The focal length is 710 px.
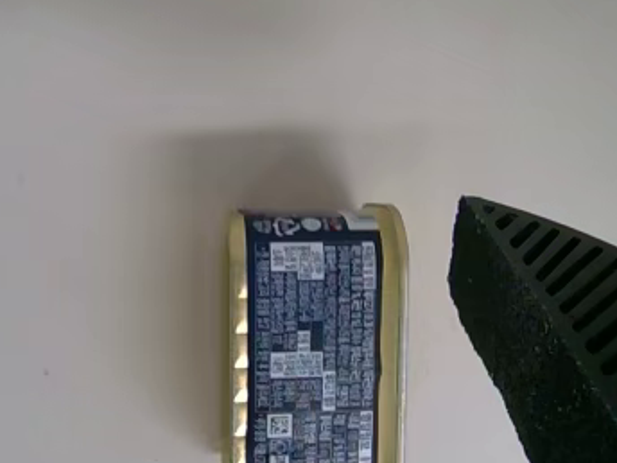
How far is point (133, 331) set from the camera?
0.246 m

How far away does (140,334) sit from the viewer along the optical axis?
0.809 ft

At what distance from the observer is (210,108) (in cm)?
24.4

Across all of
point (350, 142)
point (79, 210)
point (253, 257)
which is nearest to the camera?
point (253, 257)

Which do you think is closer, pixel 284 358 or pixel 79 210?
pixel 284 358

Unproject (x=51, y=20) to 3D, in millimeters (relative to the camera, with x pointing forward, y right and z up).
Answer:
(228, -85, 70)

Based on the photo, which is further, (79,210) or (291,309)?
(79,210)

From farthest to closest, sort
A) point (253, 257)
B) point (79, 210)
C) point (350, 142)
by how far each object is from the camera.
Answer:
point (350, 142), point (79, 210), point (253, 257)

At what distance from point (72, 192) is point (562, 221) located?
0.188 meters

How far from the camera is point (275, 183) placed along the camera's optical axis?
253 millimetres

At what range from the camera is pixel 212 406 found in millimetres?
256

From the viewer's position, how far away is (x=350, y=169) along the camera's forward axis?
10.22 inches

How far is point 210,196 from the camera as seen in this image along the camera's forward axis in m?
0.248

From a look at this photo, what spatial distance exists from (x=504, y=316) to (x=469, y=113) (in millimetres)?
179

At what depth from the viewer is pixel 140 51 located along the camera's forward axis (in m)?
0.236

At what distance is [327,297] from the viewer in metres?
0.194

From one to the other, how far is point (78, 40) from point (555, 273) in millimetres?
187

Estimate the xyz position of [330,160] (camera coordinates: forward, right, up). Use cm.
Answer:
(25.7, 0.8, 2.6)

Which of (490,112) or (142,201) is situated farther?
(490,112)

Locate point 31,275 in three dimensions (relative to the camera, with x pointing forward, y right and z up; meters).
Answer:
(0.235, -0.095, -0.015)

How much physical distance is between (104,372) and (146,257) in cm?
4.3

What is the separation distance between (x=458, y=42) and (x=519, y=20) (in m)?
0.026

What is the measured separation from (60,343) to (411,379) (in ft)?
0.434
